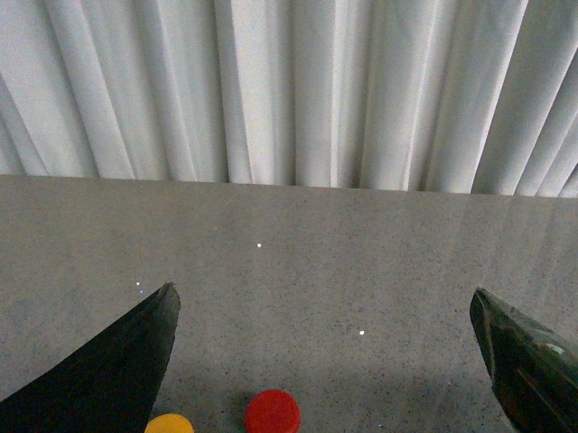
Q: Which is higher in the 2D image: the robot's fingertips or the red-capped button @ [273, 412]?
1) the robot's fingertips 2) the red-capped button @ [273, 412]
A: 1
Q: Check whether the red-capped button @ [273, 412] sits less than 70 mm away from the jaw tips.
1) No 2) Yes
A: 1
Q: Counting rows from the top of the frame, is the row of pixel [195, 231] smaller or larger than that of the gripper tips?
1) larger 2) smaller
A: 2
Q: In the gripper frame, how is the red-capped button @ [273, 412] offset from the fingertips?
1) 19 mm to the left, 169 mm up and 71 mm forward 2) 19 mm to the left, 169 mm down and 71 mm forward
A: 2
